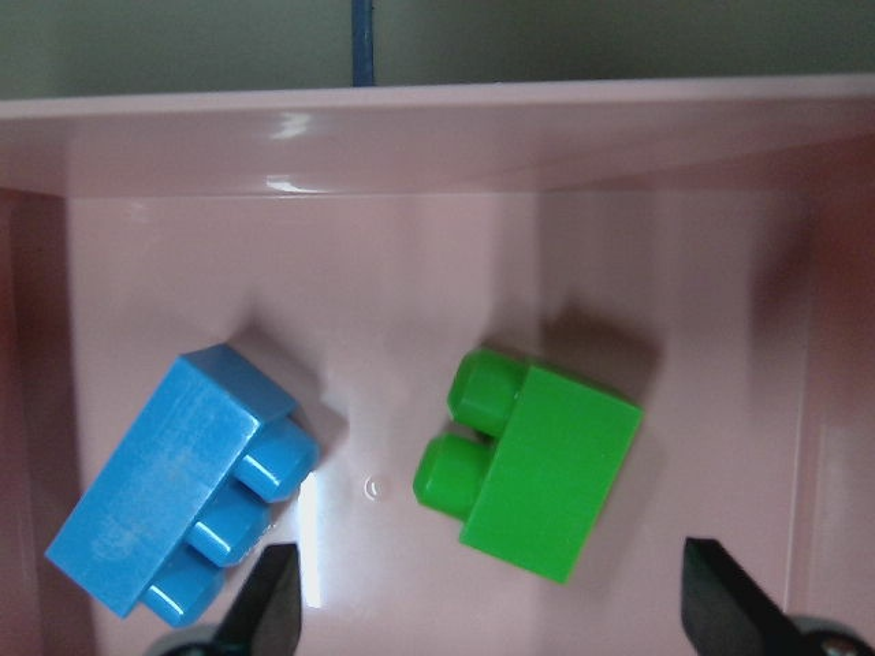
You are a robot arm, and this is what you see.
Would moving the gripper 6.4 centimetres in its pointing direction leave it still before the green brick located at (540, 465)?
No
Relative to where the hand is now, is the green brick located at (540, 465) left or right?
right
